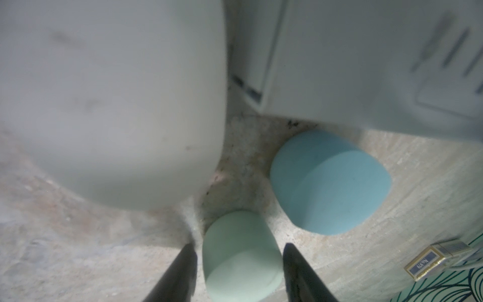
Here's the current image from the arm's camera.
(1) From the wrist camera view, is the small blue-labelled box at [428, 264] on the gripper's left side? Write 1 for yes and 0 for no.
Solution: 0
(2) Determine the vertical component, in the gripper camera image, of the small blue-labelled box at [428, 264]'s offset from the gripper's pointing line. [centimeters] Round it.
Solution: 16 centimetres down
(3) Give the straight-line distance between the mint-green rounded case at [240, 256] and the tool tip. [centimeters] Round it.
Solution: 2 centimetres
